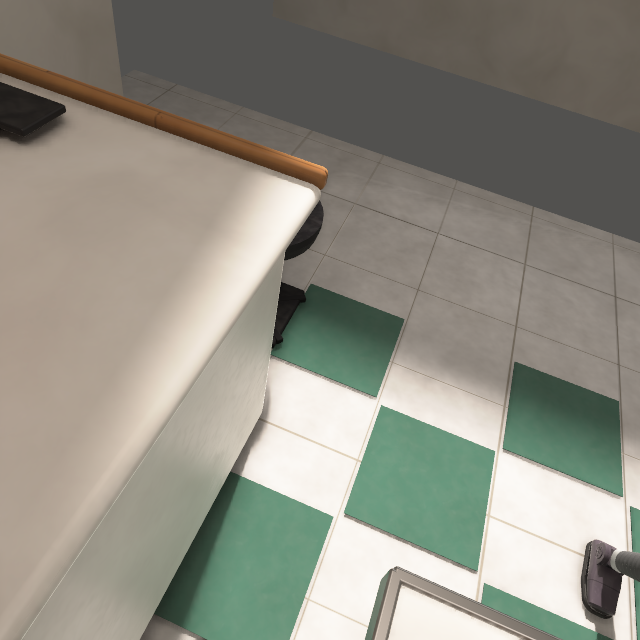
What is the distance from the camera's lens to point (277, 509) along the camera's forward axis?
5.111ft

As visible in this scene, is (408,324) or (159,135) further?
(408,324)

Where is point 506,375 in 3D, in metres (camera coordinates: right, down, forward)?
(0.742, 0.221, 2.061)

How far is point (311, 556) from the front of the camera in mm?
1485

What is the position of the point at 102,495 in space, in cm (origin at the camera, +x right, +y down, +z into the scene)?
(-26.6, 21.4, 63.2)

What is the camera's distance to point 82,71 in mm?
2427

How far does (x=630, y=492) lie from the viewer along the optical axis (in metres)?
1.80

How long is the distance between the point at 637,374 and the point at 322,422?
138.9 cm

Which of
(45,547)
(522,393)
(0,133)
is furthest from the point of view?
(522,393)

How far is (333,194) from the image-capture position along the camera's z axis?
105.71 inches

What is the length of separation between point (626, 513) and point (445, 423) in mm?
655

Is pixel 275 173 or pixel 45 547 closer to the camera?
pixel 45 547

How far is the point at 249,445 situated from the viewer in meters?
1.69

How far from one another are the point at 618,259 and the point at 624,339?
602mm

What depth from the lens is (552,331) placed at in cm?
226.9

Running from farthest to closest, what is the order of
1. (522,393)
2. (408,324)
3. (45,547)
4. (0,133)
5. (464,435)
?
(408,324) > (522,393) > (464,435) > (0,133) > (45,547)

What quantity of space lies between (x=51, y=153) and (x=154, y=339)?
53.8 centimetres

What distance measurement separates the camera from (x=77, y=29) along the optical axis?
90.73 inches

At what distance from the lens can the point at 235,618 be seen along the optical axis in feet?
4.44

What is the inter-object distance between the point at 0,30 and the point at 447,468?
7.507 feet

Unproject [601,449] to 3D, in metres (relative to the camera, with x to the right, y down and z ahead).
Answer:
(1.027, 0.472, 1.889)

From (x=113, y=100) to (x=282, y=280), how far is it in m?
1.13

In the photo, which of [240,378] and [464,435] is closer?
[240,378]
